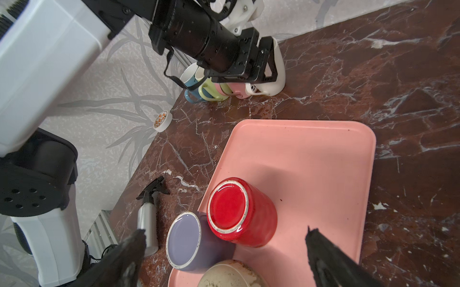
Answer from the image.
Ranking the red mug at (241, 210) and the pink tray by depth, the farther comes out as the pink tray.
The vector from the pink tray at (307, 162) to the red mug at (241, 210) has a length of 14.8 centimetres.
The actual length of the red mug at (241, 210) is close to 11.4 centimetres.
